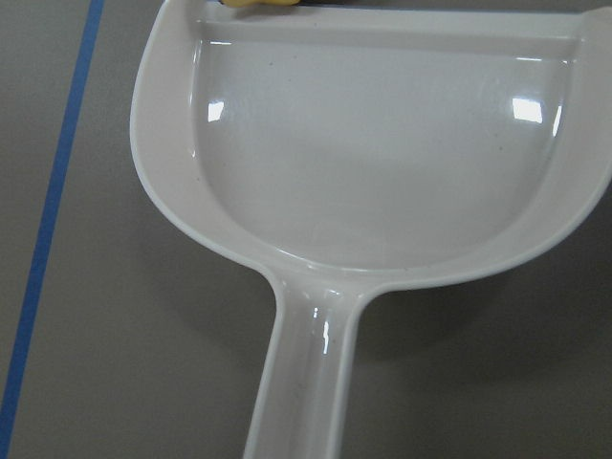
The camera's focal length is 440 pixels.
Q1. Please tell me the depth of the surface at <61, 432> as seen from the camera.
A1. 0.239 meters.

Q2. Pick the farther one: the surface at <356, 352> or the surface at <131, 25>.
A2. The surface at <131, 25>.

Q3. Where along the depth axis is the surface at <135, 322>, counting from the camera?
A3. 0.244 meters.

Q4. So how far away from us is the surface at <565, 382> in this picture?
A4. 0.205 meters.

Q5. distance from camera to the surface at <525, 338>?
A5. 0.211 meters.

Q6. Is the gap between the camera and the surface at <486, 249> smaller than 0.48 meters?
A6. Yes.

